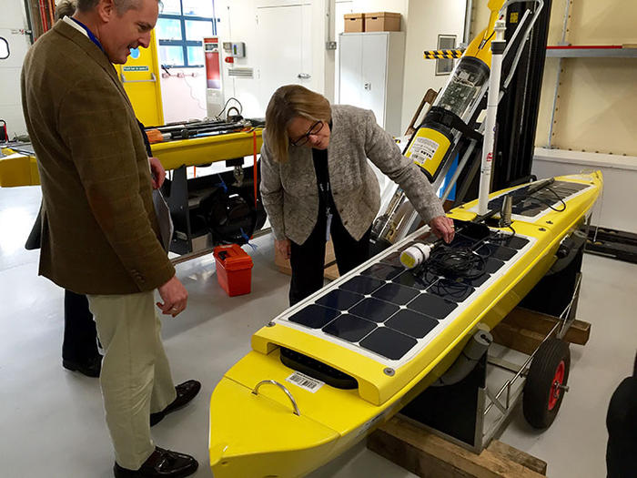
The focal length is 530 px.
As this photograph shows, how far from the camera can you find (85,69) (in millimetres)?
1297

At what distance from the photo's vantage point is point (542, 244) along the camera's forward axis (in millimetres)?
2105

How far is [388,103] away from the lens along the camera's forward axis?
672 centimetres

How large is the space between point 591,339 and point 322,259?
1.58m

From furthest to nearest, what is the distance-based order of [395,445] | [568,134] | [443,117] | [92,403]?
[568,134] → [443,117] → [92,403] → [395,445]

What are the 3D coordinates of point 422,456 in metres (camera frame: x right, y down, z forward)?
(0.36, 0.75, 1.84)

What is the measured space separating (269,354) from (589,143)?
3.81m

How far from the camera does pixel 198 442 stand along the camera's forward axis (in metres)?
2.09

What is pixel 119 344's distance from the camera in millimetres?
1605

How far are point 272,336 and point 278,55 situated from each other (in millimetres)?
6736

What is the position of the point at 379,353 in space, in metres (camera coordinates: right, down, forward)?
(0.16, 0.31, 1.41)

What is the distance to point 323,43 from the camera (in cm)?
686

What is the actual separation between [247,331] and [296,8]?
552 centimetres

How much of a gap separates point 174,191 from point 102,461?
173 cm

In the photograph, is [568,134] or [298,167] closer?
[298,167]

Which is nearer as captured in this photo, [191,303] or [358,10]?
[191,303]

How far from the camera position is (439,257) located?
1957 millimetres

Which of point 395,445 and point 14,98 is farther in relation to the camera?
point 14,98

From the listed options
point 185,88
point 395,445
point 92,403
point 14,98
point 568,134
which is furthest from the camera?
point 185,88

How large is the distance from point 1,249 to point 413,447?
368 cm

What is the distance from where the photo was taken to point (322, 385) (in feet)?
4.55

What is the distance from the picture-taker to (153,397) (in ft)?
6.83

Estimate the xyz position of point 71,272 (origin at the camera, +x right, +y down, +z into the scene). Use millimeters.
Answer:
(-711, 97, 1526)
